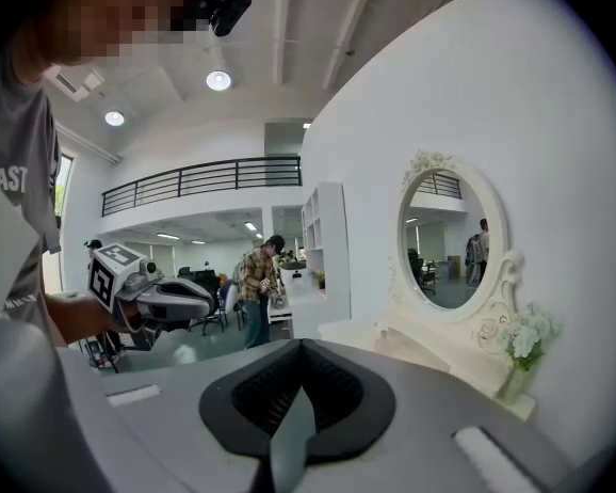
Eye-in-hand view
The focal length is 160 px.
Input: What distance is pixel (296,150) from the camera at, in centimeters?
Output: About 422 centimeters
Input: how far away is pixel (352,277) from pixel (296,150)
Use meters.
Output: About 4.10 meters
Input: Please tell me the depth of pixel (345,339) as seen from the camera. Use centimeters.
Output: About 77 centimeters
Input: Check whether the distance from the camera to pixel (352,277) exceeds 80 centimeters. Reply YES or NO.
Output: YES
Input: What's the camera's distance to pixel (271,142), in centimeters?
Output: About 413 centimeters
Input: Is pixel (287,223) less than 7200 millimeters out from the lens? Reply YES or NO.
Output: YES
